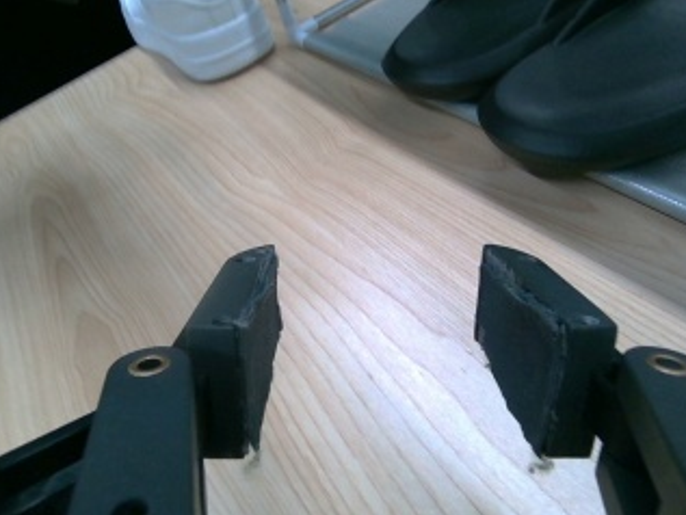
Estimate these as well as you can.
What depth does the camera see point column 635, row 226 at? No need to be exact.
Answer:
Around 0.21 m.
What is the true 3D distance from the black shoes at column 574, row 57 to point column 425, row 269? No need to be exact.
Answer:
I get 0.13 m.
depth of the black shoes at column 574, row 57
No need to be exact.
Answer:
Roughly 0.24 m from the viewpoint.
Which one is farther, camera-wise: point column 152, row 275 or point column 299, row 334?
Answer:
My answer is point column 152, row 275.
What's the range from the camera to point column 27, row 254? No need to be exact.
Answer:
0.31 m from the camera.
